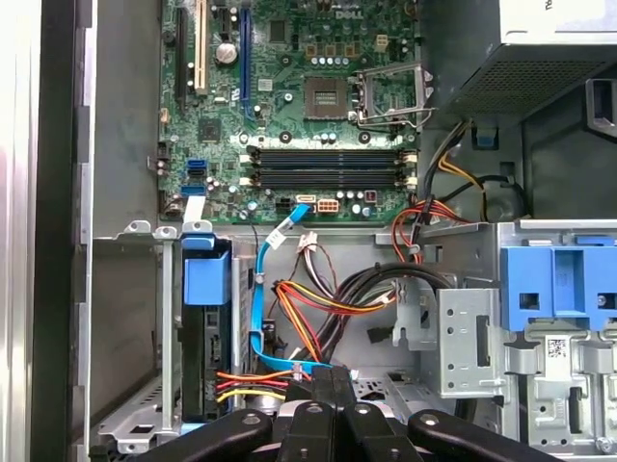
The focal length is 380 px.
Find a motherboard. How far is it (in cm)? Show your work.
Pixel: (294, 98)
Edge pixels: (160, 112), (429, 112)
Apparent size = 429 - 160 = 269 px
Physical size ≈ 25.2 cm
Depth = focal length · physical size / apparent size = 380 · 25.2 / 269 = 35.6 cm
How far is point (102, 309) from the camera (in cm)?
26.4
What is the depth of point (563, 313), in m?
0.206
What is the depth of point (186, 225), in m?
0.218
